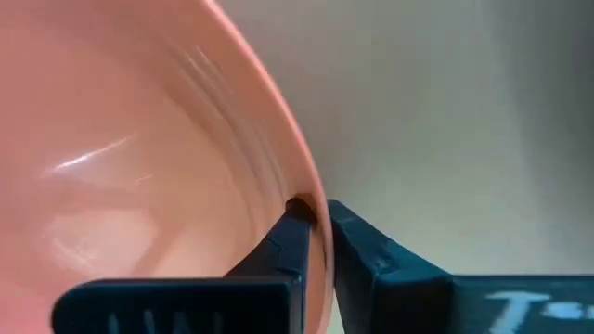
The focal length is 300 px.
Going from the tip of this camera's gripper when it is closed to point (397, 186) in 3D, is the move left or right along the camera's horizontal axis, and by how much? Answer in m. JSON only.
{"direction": "right", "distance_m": 0.037}

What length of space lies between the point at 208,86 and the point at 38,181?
83 millimetres

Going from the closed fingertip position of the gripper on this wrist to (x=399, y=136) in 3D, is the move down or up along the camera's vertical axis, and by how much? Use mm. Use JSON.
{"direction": "up", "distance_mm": 31}

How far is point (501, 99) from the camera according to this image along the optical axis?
11.2 cm

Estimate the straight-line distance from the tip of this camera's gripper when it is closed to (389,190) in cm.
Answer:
4.8

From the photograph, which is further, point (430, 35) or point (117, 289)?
point (430, 35)

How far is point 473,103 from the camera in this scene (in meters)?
0.11

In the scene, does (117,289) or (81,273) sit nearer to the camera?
(117,289)

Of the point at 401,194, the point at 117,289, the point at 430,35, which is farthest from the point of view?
the point at 401,194

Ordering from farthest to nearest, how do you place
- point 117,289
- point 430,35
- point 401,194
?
point 401,194 → point 430,35 → point 117,289

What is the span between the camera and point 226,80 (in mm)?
113

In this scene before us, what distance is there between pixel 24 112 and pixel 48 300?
8.4 centimetres

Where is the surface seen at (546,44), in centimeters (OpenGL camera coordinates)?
(8.4, 4.1, -10.1)

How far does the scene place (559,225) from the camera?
13.6 cm

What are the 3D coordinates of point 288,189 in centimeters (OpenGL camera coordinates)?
(-0.3, -0.9, -11.6)

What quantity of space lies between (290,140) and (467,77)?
6.8 centimetres

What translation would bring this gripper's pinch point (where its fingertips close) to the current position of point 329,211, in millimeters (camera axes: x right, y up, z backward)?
(0, 5, 14)

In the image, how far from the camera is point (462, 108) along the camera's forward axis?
116 millimetres

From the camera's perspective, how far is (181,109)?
0.404 ft

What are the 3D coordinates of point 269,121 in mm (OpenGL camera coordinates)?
(-10, 18, -115)

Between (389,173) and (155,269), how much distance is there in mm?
113

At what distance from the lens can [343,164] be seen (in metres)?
0.14

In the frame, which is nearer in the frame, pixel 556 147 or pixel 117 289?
pixel 117 289

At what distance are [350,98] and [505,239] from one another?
105 millimetres

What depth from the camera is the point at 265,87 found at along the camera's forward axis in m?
0.11

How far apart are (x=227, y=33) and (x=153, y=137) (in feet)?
0.17

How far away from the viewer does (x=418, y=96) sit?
11.6 centimetres
